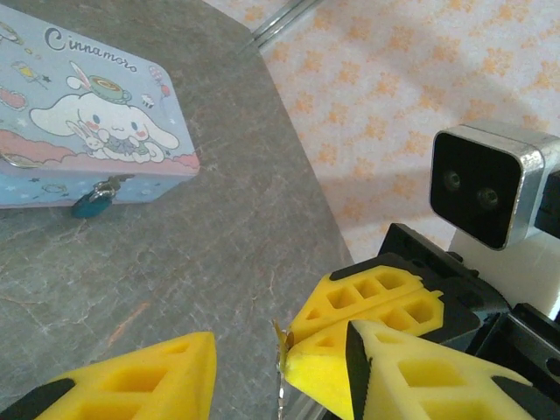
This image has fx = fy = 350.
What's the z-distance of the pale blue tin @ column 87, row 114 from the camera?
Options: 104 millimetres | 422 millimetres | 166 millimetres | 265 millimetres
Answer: 265 millimetres
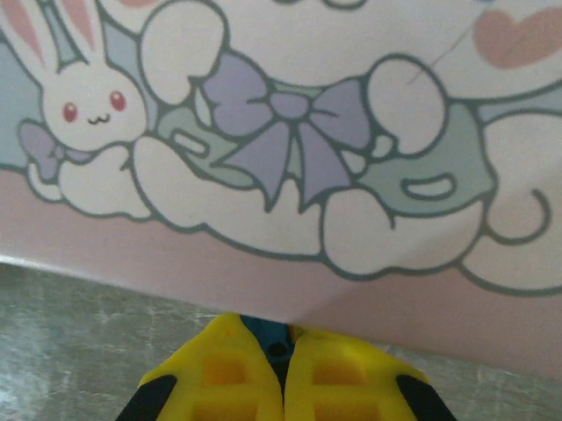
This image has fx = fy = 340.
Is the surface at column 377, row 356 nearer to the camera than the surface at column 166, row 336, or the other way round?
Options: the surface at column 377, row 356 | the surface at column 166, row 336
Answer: the surface at column 377, row 356
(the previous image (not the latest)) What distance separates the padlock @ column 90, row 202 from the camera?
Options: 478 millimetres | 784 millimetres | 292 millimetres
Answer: 292 millimetres
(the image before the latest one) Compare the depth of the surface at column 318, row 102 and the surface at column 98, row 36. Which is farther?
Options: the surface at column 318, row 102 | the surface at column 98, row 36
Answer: the surface at column 318, row 102
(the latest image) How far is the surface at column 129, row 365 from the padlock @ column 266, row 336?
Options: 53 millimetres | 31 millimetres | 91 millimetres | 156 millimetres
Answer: 91 millimetres
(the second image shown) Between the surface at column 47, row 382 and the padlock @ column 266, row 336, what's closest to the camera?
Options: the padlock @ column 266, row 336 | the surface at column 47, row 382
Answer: the padlock @ column 266, row 336
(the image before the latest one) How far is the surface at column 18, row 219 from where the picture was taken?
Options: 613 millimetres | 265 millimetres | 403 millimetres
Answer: 265 millimetres
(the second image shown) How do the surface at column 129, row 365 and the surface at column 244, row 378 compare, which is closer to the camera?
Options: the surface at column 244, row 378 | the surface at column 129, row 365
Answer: the surface at column 244, row 378
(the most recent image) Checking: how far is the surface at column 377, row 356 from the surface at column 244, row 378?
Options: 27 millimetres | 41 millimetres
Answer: 27 millimetres
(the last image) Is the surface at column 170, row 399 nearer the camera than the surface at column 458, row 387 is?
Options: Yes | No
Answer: Yes
